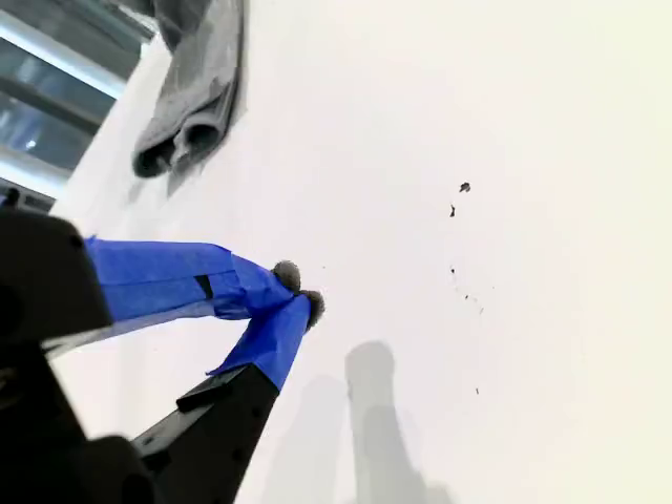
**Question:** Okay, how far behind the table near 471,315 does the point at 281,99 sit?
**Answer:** 145 mm

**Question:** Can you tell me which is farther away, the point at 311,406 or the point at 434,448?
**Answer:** The point at 311,406

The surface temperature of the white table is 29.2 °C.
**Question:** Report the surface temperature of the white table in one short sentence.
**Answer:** The white table's surface temperature is 29.2 °C.

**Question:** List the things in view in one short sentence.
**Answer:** A black gripper with blue-wrapped fingers, a folded grey cloth and some small dark crumbs are in view on a white surface.

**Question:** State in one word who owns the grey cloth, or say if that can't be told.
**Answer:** Unknown

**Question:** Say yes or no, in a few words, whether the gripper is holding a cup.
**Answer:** No, it isn't.

